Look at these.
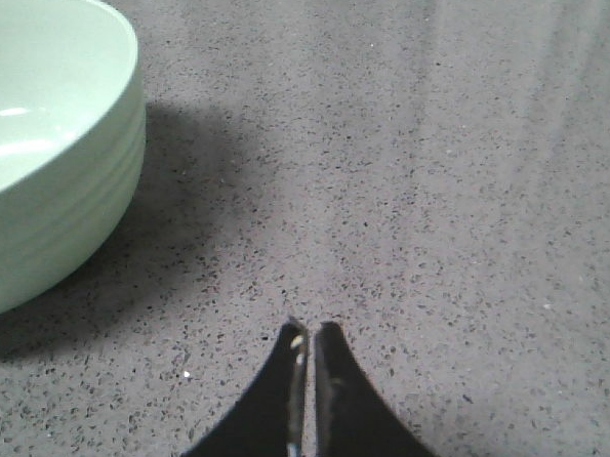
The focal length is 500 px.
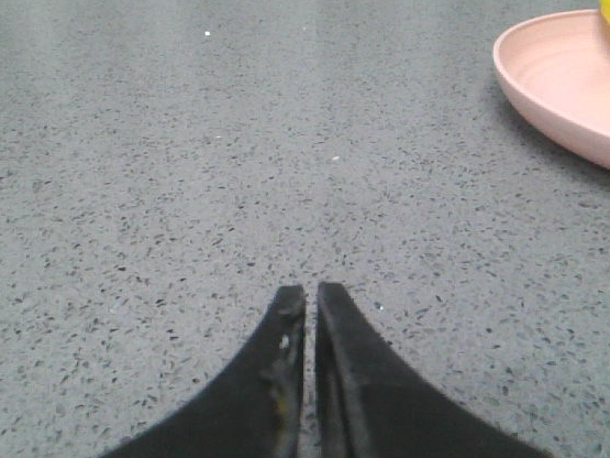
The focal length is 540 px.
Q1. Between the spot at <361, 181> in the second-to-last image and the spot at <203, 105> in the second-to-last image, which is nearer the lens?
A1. The spot at <361, 181> in the second-to-last image

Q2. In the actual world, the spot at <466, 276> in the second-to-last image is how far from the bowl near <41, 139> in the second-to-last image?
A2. Approx. 26.3 centimeters

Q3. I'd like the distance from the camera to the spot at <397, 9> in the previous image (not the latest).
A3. Approx. 45.0 centimeters

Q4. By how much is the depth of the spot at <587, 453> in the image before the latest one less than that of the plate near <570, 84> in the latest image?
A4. 12.8 centimeters

